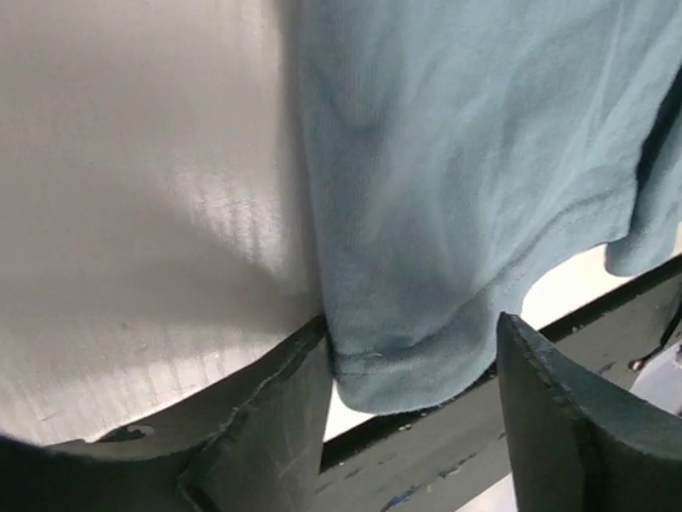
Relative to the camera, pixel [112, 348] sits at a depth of 12.8 centimetres.
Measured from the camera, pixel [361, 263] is 13.5 centimetres away.
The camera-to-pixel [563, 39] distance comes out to 13.0 centimetres.
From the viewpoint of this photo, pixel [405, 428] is 22.5 centimetres away.
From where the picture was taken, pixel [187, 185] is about 11.3 centimetres away.
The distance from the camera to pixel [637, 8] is 13.7 centimetres.
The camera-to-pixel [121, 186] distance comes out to 10.7 centimetres.
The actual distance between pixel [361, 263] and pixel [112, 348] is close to 5.7 centimetres.
